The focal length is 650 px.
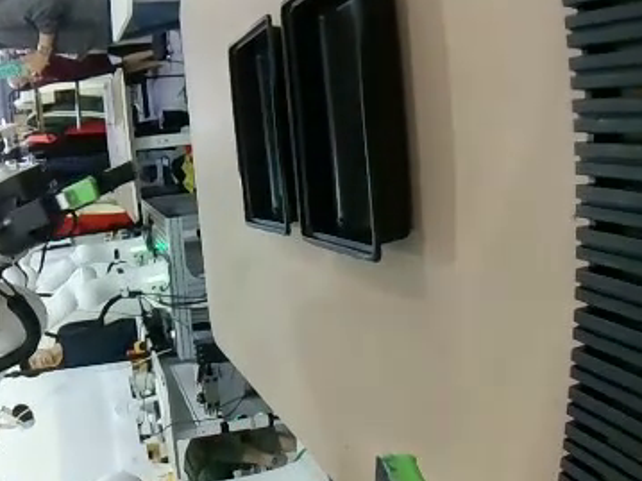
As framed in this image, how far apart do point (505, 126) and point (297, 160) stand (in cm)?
23.1

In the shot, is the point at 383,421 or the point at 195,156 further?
the point at 195,156

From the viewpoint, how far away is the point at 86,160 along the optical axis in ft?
12.588

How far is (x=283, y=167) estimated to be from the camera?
553 millimetres

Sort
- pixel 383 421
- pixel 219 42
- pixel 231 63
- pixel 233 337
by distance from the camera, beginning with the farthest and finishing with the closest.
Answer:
pixel 233 337 → pixel 219 42 → pixel 231 63 → pixel 383 421

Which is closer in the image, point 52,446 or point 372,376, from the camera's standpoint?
point 372,376

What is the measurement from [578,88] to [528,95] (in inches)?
2.22

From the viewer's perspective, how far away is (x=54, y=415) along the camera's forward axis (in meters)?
2.736

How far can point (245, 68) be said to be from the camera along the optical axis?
0.639 metres

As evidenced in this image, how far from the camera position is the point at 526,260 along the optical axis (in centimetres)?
30.1

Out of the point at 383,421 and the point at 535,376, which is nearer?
the point at 535,376

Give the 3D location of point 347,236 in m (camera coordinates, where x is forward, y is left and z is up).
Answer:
(0.450, -0.019, 0.003)

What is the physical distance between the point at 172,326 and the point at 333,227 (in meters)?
2.407

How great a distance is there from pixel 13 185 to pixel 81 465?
223.3cm

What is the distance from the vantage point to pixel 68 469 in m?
2.515

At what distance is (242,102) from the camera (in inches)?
25.51

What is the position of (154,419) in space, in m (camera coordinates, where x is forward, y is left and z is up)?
(2.627, 0.706, -0.764)

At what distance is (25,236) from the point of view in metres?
0.669

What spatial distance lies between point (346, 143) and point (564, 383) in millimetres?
258

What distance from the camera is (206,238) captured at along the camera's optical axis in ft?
3.392

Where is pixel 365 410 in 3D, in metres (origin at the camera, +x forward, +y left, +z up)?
(0.503, -0.037, -0.134)

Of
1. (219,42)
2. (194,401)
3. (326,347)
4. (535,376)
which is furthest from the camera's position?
(194,401)

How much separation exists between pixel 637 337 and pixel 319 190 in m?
0.322
